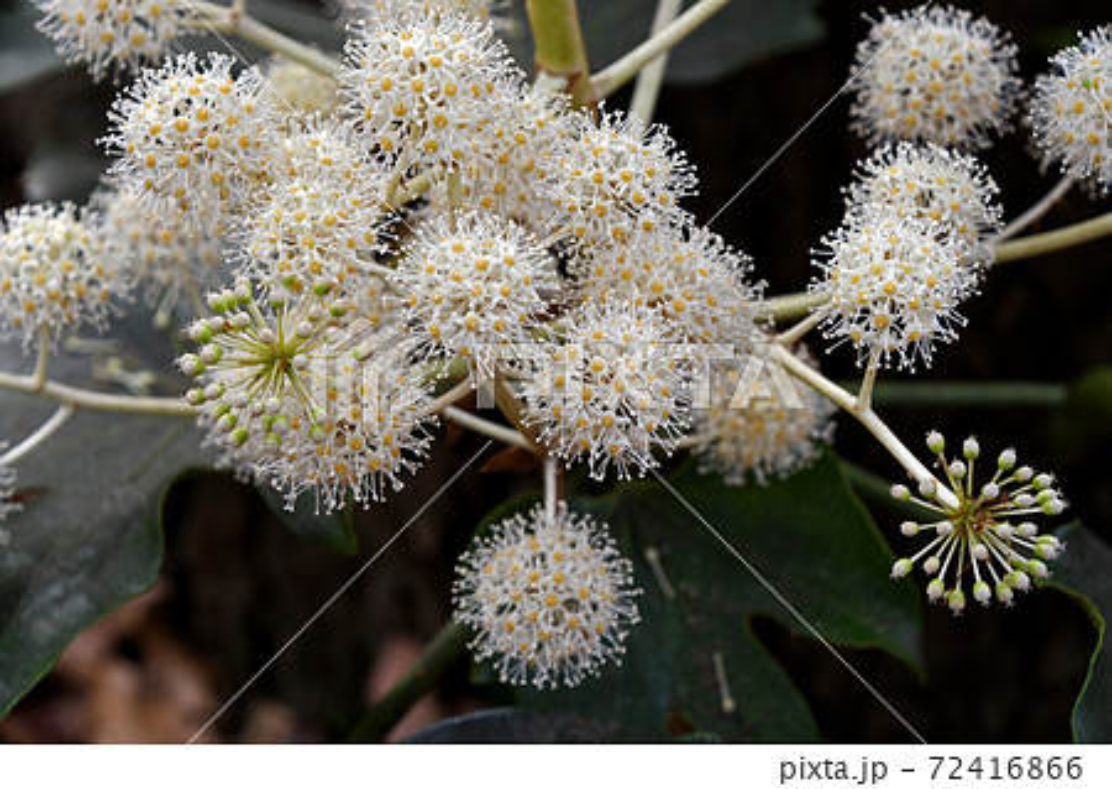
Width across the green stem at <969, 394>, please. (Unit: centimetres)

Something like 0.5 centimetres.

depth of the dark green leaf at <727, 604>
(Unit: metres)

Roughly 0.369 metres from the viewpoint.

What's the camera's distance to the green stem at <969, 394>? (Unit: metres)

Estimated at 0.401 metres.

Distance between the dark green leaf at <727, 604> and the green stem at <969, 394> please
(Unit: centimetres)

Approximately 8.2 centimetres.

